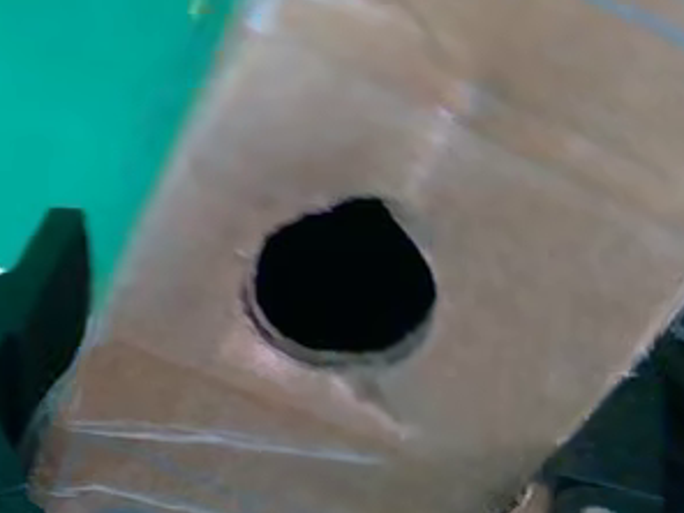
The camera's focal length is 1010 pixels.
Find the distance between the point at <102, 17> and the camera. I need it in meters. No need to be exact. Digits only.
0.35

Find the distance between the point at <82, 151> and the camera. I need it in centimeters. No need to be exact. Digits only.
38

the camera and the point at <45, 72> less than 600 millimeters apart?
yes

